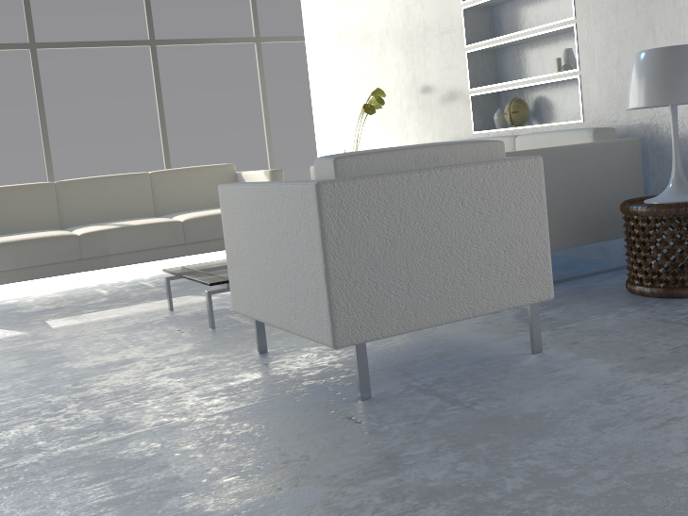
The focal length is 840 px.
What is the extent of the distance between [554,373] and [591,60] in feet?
7.10

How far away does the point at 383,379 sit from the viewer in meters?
2.43

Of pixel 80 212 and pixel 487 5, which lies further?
pixel 80 212

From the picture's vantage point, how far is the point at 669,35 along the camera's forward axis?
3501mm

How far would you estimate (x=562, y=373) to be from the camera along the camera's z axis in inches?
89.9

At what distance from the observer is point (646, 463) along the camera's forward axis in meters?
1.62

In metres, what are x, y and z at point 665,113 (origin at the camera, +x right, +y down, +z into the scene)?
(1.41, -0.63, 3.59)

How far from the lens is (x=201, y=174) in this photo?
548 cm

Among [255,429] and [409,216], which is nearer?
[255,429]

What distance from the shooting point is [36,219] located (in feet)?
16.6

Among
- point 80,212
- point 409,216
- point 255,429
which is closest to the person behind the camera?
point 255,429

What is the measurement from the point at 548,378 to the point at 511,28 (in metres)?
3.03

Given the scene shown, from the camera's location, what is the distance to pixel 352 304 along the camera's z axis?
2196 millimetres

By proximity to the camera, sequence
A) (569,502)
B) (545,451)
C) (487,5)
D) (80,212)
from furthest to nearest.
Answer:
1. (80,212)
2. (487,5)
3. (545,451)
4. (569,502)

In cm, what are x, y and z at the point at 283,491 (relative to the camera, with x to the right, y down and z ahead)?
(-12, 47, 171)

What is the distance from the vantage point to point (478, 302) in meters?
2.38

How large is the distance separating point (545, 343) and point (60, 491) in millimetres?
1472

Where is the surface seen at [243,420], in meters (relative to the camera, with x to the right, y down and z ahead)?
(-0.26, 0.42, 2.20)

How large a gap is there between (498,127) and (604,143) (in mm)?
1251

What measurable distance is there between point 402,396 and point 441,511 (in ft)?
2.36

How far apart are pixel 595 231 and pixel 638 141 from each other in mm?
475

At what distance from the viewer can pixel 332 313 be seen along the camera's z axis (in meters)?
2.18

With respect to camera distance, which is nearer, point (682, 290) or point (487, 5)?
point (682, 290)
